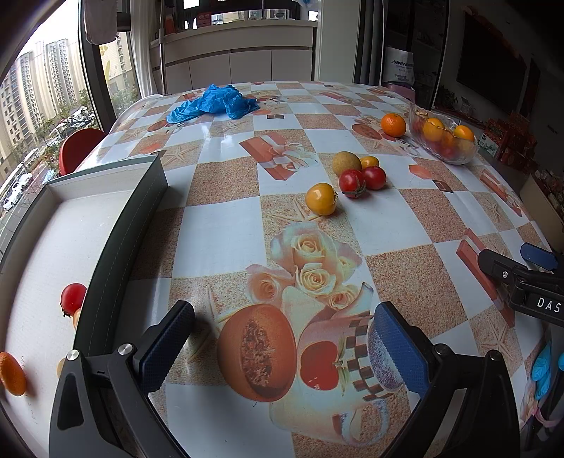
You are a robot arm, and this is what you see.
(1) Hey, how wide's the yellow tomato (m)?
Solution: about 0.022 m
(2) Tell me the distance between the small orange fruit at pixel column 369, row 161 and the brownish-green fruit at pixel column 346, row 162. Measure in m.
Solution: about 0.029 m
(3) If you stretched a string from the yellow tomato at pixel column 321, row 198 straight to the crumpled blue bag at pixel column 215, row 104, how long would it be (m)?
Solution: about 0.268 m
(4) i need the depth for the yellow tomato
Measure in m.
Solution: about 0.145 m
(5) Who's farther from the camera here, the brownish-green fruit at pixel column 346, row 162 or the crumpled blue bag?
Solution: the crumpled blue bag
